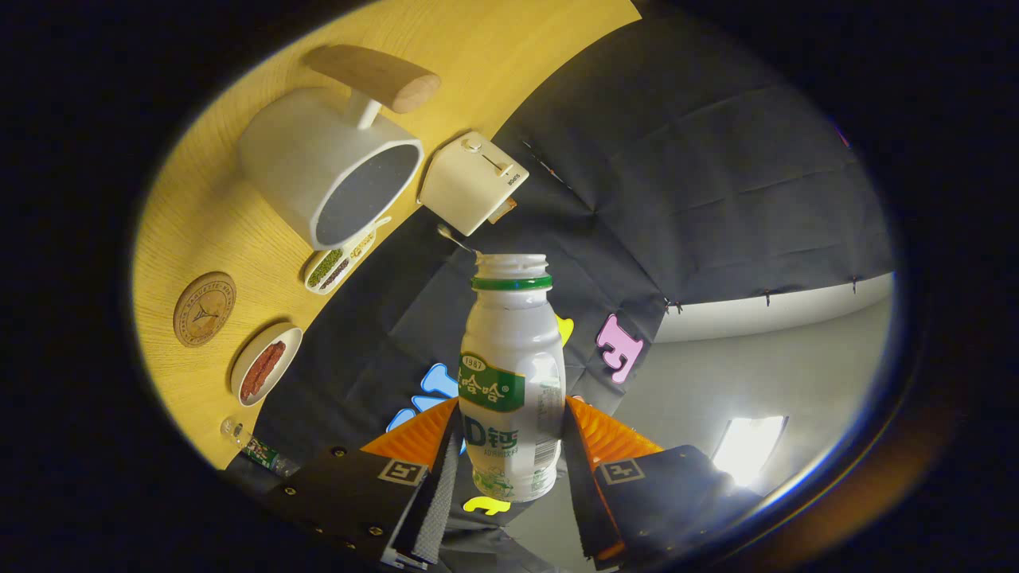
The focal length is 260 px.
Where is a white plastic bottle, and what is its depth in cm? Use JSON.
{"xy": [511, 379], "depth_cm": 10.3}
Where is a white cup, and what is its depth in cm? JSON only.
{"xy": [330, 160], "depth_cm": 6.9}
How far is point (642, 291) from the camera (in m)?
1.209
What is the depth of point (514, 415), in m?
0.105
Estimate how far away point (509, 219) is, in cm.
92.1
